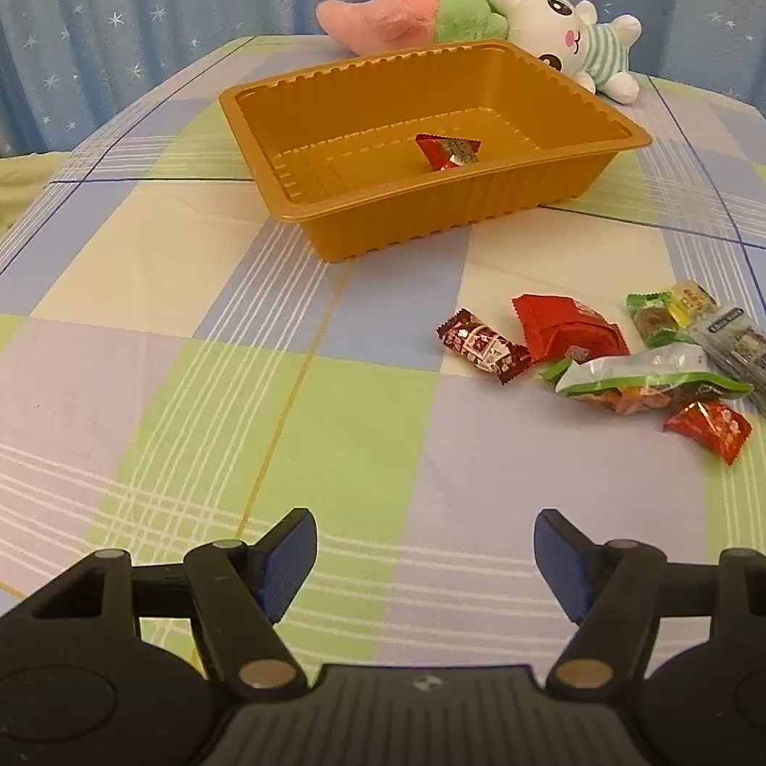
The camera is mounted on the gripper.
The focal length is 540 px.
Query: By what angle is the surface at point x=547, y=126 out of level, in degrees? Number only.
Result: 76
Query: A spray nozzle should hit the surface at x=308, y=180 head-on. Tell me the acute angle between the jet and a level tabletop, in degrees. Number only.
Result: 89
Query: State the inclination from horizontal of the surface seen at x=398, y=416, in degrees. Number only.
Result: 0
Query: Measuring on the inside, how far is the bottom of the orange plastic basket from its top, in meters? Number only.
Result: 0.064
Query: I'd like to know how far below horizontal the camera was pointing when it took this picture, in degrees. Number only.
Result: 53
